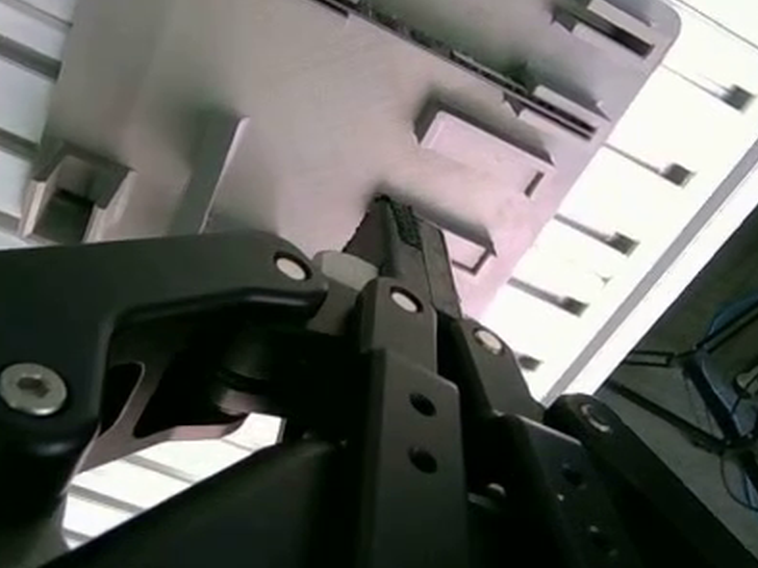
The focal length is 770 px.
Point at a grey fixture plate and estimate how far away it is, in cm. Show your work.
Pixel: (193, 37)
Edge pixels: (80, 8), (623, 111)
Span in pixels = √((623 - 80)² + (111 - 8)²) = 553 px
Physical span ≈ 22.3 cm
Distance from the camera = focal length · physical span / span in pixels = 770 · 22.3 / 553 = 31.1 cm
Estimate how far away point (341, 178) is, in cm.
33.4
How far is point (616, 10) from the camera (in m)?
0.272
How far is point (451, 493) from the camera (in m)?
0.084
